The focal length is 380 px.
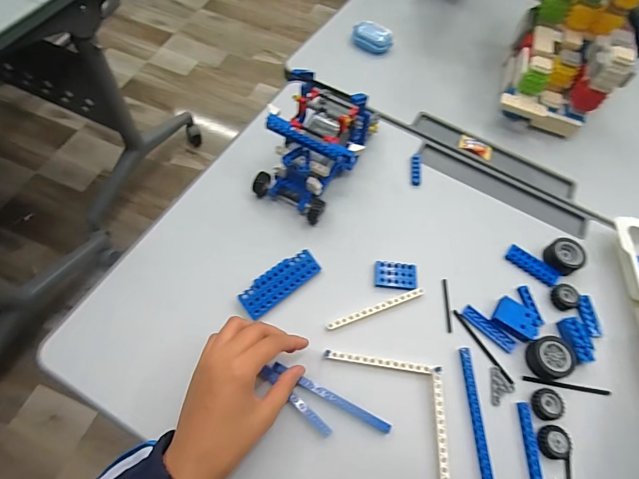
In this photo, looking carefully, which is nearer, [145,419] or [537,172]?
[145,419]

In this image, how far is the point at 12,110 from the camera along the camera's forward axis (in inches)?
48.64

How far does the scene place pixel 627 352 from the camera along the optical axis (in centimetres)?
42.0

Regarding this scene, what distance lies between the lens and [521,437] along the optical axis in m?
0.372

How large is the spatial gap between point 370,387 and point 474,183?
314mm

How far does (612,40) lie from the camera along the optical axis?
496 mm

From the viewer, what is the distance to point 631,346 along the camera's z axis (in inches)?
16.64

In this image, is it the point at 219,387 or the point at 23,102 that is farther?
the point at 23,102

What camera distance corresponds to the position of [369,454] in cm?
36.4

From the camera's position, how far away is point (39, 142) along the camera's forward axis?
1.242 meters

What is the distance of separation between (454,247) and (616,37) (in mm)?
354

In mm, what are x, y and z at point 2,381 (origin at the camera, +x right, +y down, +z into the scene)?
(-715, 321, 863)

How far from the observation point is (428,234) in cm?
47.3

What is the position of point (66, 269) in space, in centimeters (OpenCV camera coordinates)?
(-61.8, 7.4, 93.4)

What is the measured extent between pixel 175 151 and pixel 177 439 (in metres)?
1.088

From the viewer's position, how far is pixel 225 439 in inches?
11.53

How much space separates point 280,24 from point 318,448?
5.588 ft

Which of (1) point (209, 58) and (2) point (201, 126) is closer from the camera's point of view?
(2) point (201, 126)

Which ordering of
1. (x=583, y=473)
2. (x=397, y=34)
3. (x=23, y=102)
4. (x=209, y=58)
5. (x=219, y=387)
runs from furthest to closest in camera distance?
(x=209, y=58) → (x=23, y=102) → (x=397, y=34) → (x=583, y=473) → (x=219, y=387)

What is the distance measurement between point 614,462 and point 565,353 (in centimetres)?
10.5

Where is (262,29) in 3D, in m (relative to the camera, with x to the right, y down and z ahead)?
(-0.238, -0.880, 1.603)

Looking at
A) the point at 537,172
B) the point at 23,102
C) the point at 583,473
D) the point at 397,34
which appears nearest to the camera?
the point at 583,473

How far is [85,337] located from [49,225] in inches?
35.64
